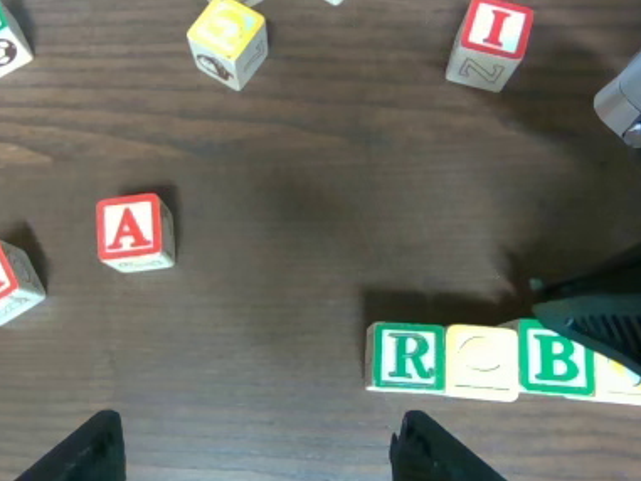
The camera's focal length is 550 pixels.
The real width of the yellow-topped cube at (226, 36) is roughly 4 centimetres.
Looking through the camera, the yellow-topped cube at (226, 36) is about 27 centimetres away.
